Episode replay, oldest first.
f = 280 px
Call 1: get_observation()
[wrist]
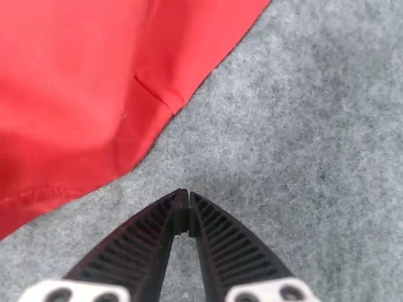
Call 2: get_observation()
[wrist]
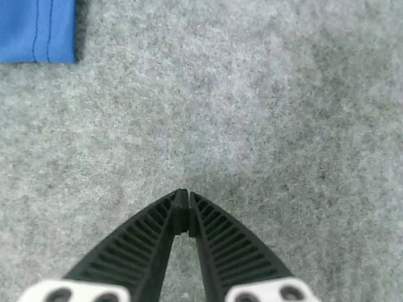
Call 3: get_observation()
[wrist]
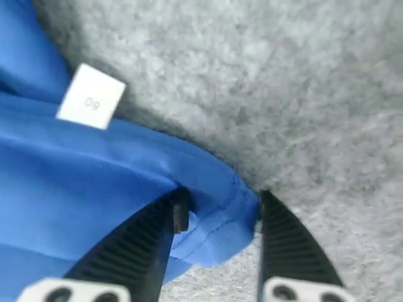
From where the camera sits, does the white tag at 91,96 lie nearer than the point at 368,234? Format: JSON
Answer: {"estimate": true}
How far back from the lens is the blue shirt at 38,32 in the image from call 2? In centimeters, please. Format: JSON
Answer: {"estimate_cm": 13.3}
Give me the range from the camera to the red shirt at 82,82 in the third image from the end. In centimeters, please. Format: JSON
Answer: {"estimate_cm": 12.5}
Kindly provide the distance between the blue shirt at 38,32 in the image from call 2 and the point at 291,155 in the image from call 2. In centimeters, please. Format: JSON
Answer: {"estimate_cm": 13.5}
